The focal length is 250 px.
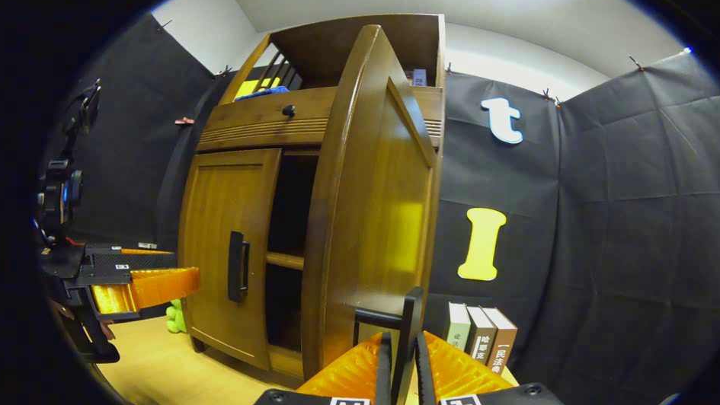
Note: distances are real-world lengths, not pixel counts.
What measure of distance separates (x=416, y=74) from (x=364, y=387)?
2.721 feet

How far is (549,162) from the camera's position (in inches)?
32.11

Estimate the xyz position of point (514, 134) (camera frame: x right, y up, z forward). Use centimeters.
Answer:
(64.9, 35.4, 86.3)

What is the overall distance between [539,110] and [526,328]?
1.17 metres

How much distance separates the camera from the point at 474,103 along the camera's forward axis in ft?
3.08

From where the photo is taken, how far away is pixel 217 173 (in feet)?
1.54

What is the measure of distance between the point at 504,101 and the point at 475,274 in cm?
90.1

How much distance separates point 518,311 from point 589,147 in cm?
84.7

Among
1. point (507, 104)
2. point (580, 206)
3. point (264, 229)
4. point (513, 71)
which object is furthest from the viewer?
point (513, 71)

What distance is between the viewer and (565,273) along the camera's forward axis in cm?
64.9

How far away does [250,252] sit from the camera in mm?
421

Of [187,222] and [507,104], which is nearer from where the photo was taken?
[187,222]

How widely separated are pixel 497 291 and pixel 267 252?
2.769 feet

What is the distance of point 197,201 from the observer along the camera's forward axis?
1.539ft

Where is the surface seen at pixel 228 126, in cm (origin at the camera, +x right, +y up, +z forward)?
(-31.1, 20.4, 48.7)

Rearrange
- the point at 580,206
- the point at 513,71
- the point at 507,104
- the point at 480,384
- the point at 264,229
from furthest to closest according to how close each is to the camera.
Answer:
the point at 513,71 → the point at 507,104 → the point at 580,206 → the point at 264,229 → the point at 480,384

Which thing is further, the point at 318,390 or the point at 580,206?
the point at 580,206

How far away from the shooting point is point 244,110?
19.33 inches

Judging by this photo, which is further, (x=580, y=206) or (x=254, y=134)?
(x=580, y=206)

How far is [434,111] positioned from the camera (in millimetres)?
381

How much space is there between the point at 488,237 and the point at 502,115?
0.63 meters

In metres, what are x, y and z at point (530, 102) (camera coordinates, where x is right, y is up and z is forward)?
(0.810, 0.597, 0.896)

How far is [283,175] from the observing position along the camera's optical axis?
57.2cm
